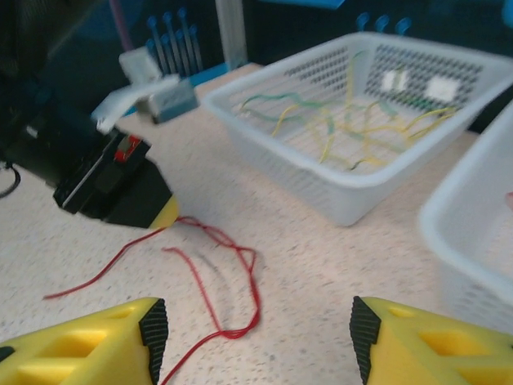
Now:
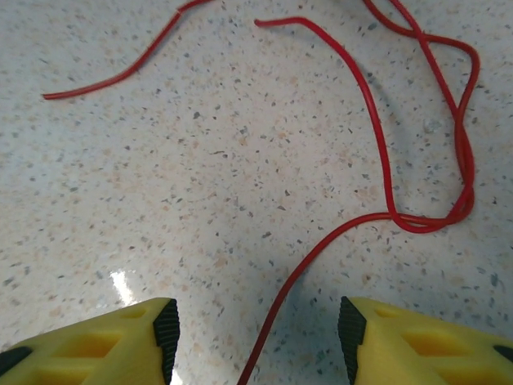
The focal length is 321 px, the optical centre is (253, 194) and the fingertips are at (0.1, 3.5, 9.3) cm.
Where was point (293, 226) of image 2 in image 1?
[175, 347]
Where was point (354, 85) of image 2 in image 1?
[207, 273]
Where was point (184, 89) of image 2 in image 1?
[123, 285]
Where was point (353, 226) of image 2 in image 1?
[204, 341]
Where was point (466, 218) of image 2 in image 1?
[259, 328]
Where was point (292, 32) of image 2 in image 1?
[179, 252]
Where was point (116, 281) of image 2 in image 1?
out of view
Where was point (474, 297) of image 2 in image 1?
[263, 368]
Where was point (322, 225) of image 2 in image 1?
[189, 344]
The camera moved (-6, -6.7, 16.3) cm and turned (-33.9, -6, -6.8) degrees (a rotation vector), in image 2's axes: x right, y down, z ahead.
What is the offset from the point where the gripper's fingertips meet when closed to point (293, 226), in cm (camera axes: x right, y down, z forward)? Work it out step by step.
In image 1: (175, 347)
Lens distortion: small
Without the rotation = (175, 347) rotated by (33.9, 6, 6.8) degrees = (211, 139)
Shift in y = 139 - 226 = -87 px
Pixels from centre = 139 - 194 = -55 px
Depth = (focal length · move down - pixels from centre · move ahead) / shift = (321 · (-6.7) - (-55) · 16.3) / (-87) = (-2150.7 - (-896.5)) / (-87) = -1254.2 / (-87) = 14.4 cm
Right of the camera = (x - centre x) · depth / focal length = (293 - 253) · 14.4 / 321 = 1.8 cm
Down from the camera = (y - centre y) · depth / focal length = (226 - 194) · 14.4 / 321 = 1.4 cm
From the fingertips = (right, down, depth) - fingertips = (1.8, 1.4, 14.4) - (0.1, 3.5, 9.3) = (1.7, -2.1, 5.1) cm
Would the fingertips close on that exact spot? no
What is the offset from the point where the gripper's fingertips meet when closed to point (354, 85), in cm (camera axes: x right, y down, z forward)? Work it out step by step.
In image 1: (207, 273)
Lens distortion: small
Without the rotation = (207, 273) rotated by (33.9, 6, 6.8) degrees = (243, 73)
Shift in x = 243 - 354 = -111 px
Pixels from centre = 243 - 253 = -10 px
Depth = (focal length · move right - pixels from centre · move ahead) / shift = (321 · (-6) - (-10) · 16.3) / (-111) = (-1926 - (-163)) / (-111) = -1763 / (-111) = 15.9 cm
Right of the camera = (x - centre x) · depth / focal length = (354 - 253) · 15.9 / 321 = 5.0 cm
Down from the camera = (y - centre y) · depth / focal length = (85 - 194) · 15.9 / 321 = -5.4 cm
From the fingertips = (right, down, depth) - fingertips = (5.0, -5.4, 15.9) - (0.1, 3.5, 9.3) = (4.9, -8.9, 6.6) cm
Would the fingertips close on that exact spot? no
